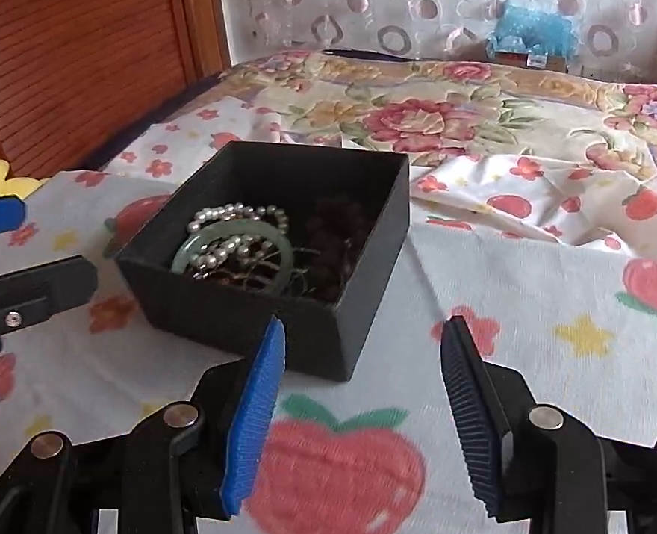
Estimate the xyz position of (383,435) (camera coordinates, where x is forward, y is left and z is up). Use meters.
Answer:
(0.199, -0.024, -0.077)

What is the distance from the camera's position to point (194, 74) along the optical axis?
4.266 ft

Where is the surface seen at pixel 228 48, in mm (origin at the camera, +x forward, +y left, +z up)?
(2194, 546, 1136)

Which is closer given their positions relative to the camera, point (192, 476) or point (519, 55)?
point (192, 476)

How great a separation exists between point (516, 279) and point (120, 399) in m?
0.23

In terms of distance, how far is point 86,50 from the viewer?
90.4cm

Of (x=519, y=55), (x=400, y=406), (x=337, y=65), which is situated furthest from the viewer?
(x=519, y=55)

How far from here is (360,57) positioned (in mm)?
1333

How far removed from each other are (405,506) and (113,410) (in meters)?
0.15

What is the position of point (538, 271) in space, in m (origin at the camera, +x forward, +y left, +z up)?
(0.257, -0.126, -0.005)

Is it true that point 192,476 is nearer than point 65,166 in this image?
Yes

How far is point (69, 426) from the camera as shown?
0.21 m

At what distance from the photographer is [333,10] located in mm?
1890

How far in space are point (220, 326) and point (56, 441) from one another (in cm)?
15.5

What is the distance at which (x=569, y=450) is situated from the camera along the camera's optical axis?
67 mm

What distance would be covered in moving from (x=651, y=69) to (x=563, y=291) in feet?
6.26

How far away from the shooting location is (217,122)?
1.02 m

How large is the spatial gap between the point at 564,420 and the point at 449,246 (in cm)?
21.9

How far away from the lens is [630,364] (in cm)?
19.8

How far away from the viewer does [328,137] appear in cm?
101.4

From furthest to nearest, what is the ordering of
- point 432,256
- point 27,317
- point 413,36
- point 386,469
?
point 413,36 > point 432,256 > point 386,469 > point 27,317

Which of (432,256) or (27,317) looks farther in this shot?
(432,256)

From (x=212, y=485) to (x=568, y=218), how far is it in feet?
2.42
